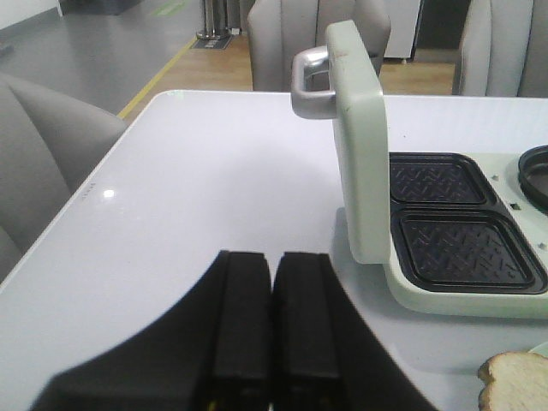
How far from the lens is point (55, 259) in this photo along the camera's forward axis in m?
0.517

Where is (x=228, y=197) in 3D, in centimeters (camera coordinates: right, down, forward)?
(-6.9, 1.6, 61.8)

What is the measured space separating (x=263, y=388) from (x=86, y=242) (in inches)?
20.77

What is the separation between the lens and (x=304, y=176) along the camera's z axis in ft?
2.172

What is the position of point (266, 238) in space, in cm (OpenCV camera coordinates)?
(-1.0, 6.7, 54.3)

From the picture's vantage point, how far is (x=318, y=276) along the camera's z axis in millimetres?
101

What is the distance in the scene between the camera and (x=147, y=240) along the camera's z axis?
0.542 metres

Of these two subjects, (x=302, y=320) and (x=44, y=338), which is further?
(x=44, y=338)

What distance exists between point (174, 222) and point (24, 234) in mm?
268

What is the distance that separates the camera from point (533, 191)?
1.611 ft

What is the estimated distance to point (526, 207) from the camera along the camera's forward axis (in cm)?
48.6

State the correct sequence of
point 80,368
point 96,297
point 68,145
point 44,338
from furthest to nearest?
1. point 68,145
2. point 96,297
3. point 44,338
4. point 80,368

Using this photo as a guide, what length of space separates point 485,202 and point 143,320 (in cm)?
40.5

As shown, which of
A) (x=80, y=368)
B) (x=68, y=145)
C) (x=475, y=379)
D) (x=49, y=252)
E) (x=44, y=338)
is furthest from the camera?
(x=68, y=145)

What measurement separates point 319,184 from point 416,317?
0.262 metres

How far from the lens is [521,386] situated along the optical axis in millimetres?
343

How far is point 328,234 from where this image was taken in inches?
21.49

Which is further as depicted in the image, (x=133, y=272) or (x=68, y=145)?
(x=68, y=145)

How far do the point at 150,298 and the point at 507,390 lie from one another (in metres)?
0.349

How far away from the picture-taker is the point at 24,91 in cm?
71.8

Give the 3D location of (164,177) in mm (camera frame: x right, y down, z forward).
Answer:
(-174, -14, 664)

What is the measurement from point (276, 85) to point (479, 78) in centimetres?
69.8

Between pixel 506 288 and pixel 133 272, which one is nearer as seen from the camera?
pixel 506 288
